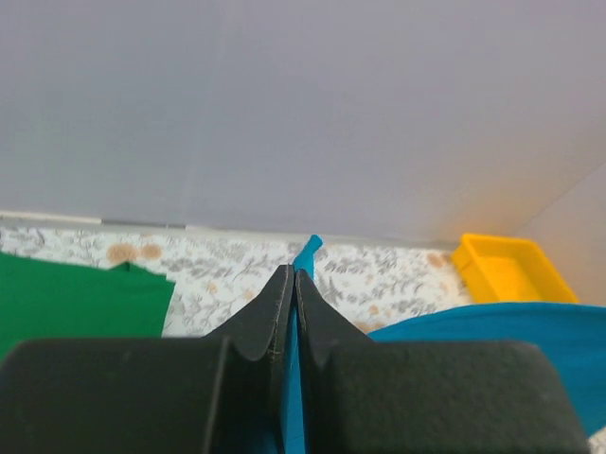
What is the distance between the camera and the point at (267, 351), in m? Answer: Approx. 0.070 m.
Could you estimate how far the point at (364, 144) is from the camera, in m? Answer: Approx. 0.579 m.
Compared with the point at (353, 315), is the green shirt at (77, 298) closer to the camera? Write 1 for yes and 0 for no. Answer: 1
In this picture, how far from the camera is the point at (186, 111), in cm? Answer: Approx. 46.5 cm.
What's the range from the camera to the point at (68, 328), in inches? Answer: Approx. 16.8 in.
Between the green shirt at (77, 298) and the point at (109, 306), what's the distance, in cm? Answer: Approx. 3.9 cm.
